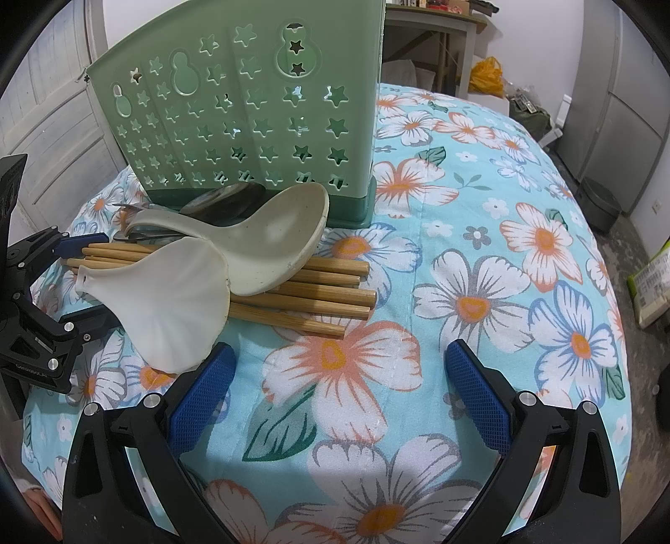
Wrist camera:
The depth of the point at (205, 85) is 83 mm.
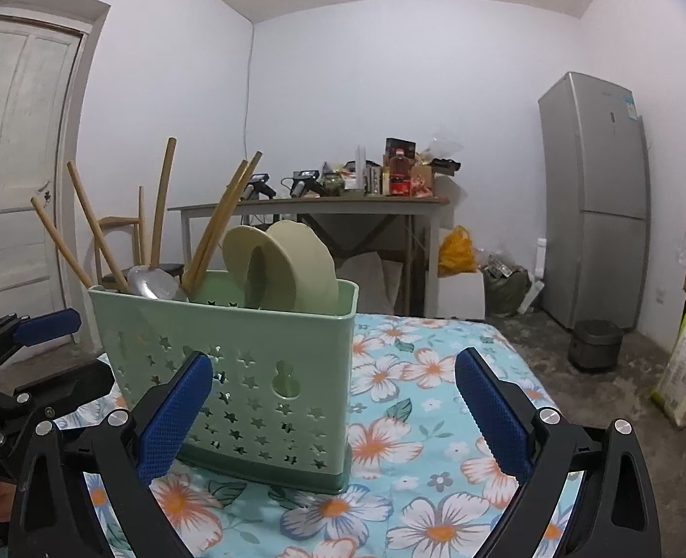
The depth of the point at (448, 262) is 1788 mm.
